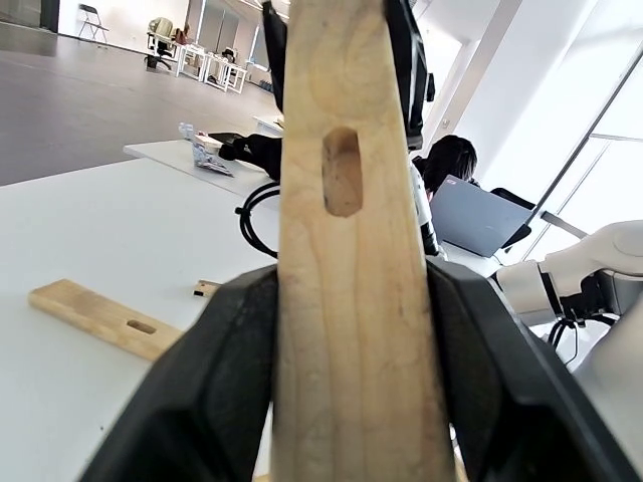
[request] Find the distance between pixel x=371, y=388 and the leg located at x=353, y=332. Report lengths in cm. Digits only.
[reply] 1.3
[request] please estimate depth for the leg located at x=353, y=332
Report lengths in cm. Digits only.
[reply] 7.7
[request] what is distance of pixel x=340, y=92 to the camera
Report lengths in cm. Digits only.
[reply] 9.9
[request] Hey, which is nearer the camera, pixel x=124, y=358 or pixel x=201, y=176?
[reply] pixel x=124, y=358
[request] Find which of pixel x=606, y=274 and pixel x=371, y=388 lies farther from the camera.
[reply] pixel x=606, y=274
